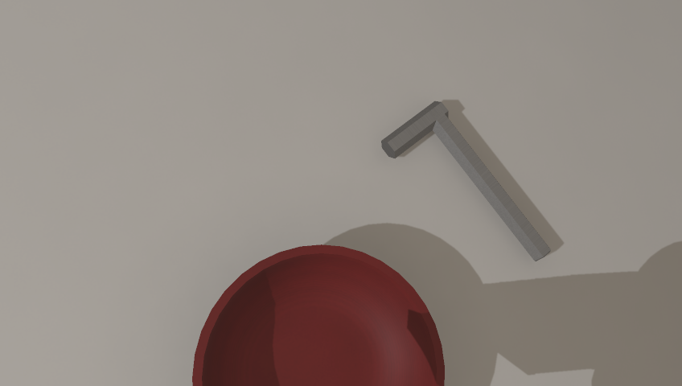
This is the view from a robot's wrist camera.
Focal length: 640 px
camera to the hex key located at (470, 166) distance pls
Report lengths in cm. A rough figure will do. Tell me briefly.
Maybe 26 cm.
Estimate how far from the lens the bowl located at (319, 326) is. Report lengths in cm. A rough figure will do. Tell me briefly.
23 cm from the camera.
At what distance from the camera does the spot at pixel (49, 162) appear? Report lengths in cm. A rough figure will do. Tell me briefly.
23 cm, roughly.
